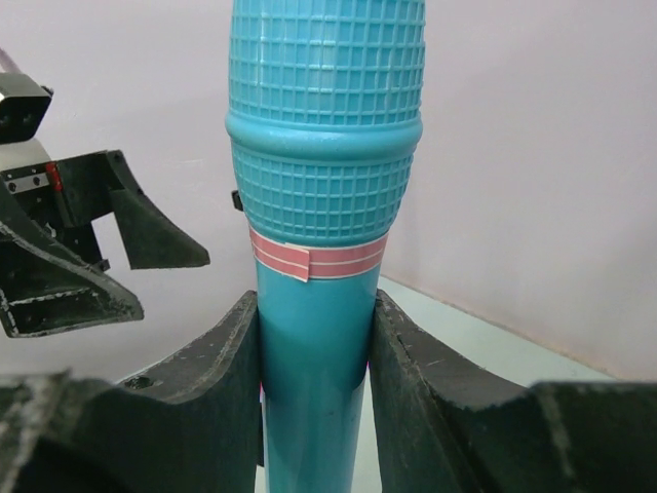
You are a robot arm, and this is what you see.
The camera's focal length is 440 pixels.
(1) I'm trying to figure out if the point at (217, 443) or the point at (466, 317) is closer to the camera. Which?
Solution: The point at (217, 443)
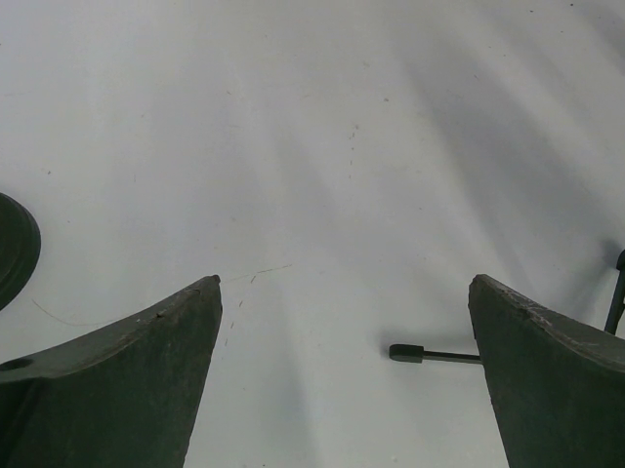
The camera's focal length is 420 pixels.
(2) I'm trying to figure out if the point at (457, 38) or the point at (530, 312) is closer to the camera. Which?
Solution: The point at (530, 312)
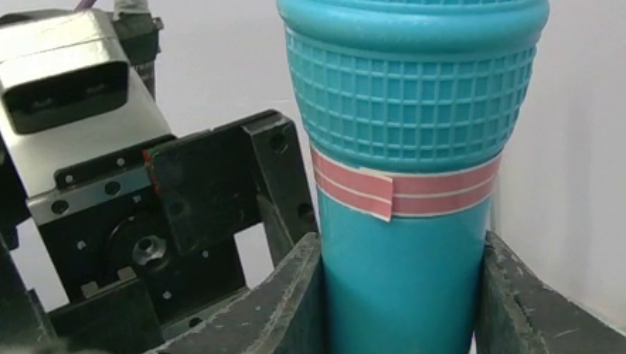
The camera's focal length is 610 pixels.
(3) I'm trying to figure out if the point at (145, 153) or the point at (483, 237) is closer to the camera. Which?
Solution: The point at (483, 237)
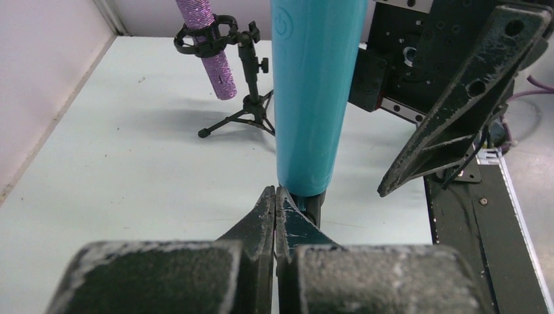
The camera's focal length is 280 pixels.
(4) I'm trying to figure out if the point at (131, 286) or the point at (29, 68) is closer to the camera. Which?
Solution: The point at (131, 286)
